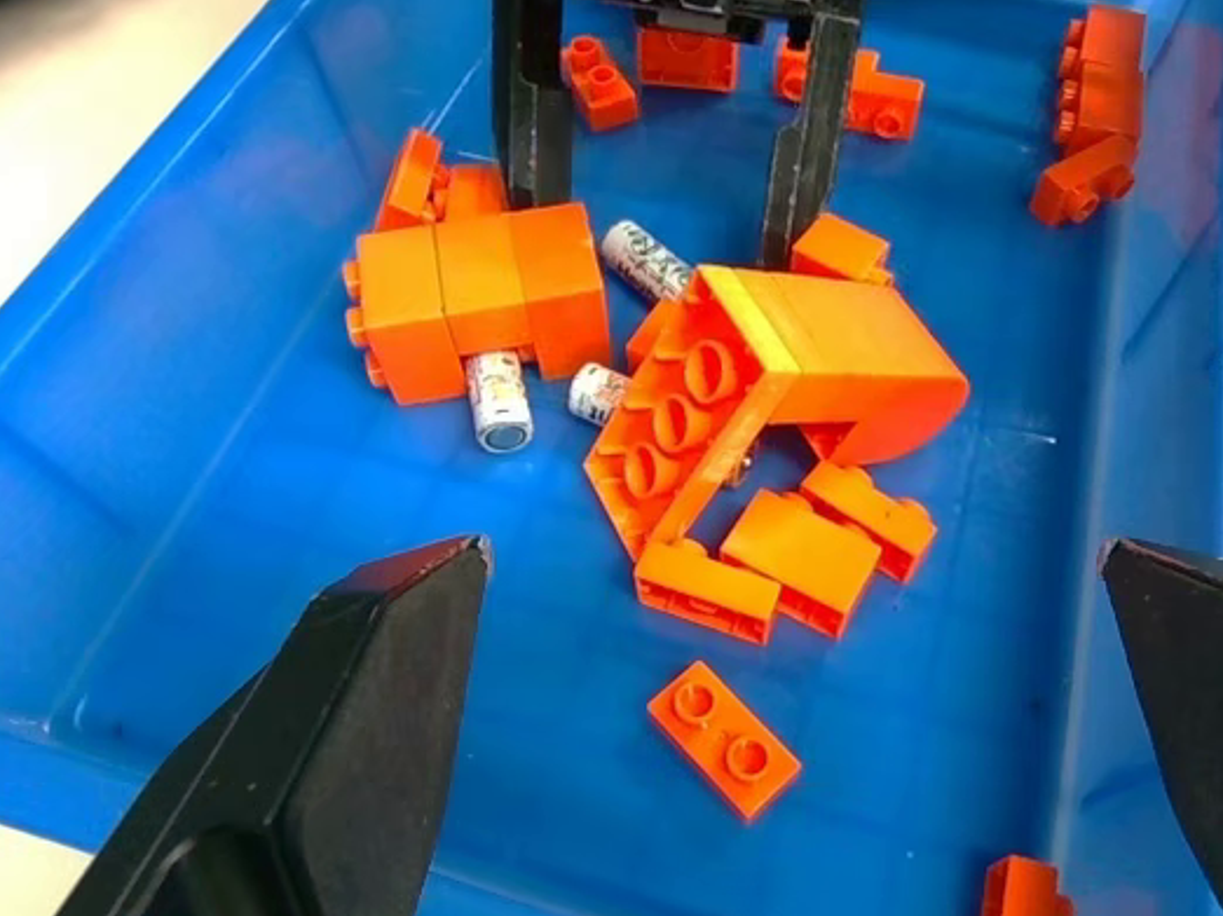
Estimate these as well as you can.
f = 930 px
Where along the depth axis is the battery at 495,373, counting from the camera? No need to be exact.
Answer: 0.22 m
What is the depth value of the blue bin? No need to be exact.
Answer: 0.21 m
